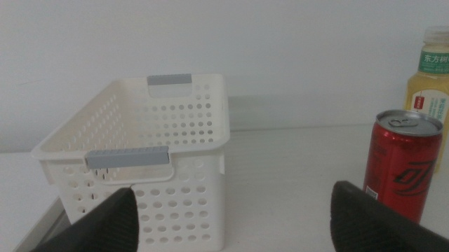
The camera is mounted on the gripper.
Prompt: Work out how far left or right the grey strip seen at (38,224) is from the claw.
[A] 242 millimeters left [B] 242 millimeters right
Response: A

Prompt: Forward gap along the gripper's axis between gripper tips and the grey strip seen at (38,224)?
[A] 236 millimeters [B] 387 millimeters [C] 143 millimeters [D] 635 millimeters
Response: A

